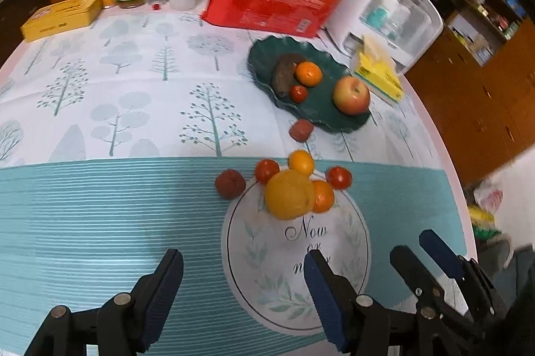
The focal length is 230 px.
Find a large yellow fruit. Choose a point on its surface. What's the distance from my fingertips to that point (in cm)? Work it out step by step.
Where the fingertips would meet: pixel (239, 255), depth ≈ 13.1 cm
Large yellow fruit: pixel (289, 192), depth ≈ 22.4 cm
Forward = object depth - fingertip depth = 22.4 - 13.1 = 9.3 cm
Right of the fingertips ≈ 4.8 cm
Down from the fingertips ≈ -3.8 cm
Total distance = sqrt(forward^2 + right^2 + down^2) = sqrt(9.3^2 + 4.8^2 + (-3.8)^2) = 11.1 cm
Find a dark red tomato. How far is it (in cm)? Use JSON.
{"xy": [339, 178], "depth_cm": 28.2}
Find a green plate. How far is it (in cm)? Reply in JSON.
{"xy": [318, 110], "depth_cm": 35.0}
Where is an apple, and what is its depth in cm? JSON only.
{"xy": [350, 96], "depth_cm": 32.6}
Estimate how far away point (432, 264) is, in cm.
30.9
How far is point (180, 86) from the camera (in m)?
0.300
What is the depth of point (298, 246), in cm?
25.7
